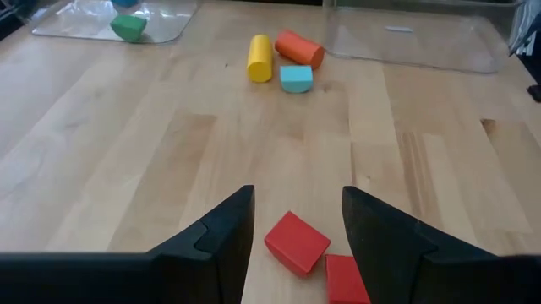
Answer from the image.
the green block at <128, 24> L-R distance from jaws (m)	0.209 to the left
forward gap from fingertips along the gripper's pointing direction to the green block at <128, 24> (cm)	31.4
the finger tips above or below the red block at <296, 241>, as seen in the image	above
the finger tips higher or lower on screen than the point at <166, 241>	higher
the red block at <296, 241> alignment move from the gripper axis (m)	0.006 to the right, 0.066 down
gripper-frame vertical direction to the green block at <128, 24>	up
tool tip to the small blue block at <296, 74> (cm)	23.0
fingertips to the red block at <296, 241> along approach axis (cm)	6.0
